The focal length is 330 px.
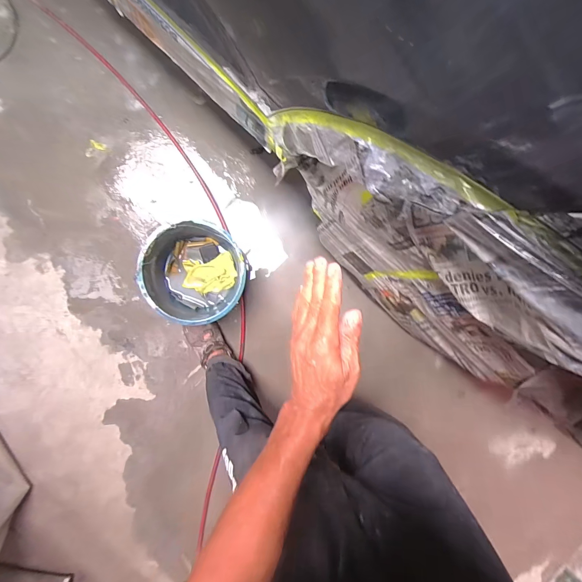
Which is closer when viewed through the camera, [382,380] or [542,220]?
[542,220]

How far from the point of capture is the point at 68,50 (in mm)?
992

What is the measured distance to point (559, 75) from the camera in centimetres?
19.6

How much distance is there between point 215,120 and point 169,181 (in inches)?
10.01

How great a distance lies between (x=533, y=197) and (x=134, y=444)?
1.295 meters

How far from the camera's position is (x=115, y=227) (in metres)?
1.055

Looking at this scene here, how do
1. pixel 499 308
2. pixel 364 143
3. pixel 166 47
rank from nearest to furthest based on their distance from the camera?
pixel 364 143, pixel 499 308, pixel 166 47

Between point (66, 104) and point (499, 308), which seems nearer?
point (499, 308)

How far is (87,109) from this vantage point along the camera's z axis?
1017 mm

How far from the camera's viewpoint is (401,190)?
38.2cm

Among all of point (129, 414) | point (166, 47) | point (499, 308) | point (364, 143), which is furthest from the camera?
point (129, 414)

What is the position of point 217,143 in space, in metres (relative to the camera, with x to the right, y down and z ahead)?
(-0.240, -0.485, 1.072)

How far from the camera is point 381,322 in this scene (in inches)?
46.23

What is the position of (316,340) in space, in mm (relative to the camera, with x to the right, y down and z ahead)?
(27, 51, 335)

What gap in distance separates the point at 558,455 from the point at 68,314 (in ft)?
6.004

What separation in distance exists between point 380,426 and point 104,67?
1278mm

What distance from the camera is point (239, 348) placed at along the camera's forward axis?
3.601ft

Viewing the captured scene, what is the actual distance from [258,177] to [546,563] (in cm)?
184.6

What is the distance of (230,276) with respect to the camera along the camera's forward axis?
99.8 cm

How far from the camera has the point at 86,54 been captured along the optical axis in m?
0.988

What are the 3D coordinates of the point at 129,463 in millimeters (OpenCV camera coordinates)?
(-557, 594, 1121)

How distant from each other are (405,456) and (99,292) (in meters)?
0.961

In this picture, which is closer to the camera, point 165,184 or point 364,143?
point 364,143
